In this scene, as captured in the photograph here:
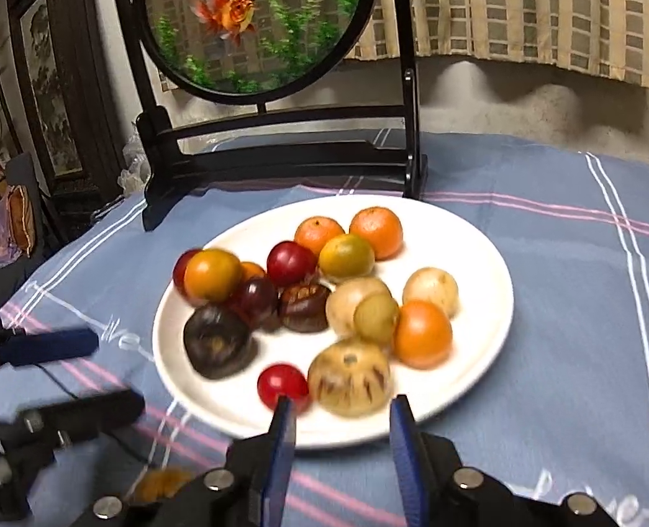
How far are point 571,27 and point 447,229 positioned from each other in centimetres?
66.7

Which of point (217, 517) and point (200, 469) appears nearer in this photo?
point (217, 517)

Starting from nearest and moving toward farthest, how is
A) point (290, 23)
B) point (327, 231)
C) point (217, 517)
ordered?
point (217, 517)
point (327, 231)
point (290, 23)

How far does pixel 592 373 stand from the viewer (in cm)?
19.1

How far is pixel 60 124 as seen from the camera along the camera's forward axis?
1.30 metres

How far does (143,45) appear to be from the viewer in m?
0.40

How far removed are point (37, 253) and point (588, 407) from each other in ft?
6.97

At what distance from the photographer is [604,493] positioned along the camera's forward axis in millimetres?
130

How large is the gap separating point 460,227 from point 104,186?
1546 mm

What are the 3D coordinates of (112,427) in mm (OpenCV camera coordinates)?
(-85, 61, 123)

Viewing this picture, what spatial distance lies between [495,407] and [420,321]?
0.225 ft

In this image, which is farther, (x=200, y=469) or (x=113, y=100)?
(x=113, y=100)

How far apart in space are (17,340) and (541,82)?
107.3cm

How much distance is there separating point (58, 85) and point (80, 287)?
1.39 metres

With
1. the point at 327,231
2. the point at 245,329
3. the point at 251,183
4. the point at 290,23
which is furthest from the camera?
the point at 251,183

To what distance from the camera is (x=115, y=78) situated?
1.30 m

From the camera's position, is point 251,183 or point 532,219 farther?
point 251,183

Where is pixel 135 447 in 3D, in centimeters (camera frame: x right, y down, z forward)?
(-13.0, 11.8, 21.1)

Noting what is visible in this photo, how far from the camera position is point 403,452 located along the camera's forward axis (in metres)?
0.09

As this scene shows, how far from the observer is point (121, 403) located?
0.418 ft

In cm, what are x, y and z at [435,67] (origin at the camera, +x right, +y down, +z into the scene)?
(28.1, -52.7, 88.8)

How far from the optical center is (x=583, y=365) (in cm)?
19.7

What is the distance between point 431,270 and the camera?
24.2 centimetres
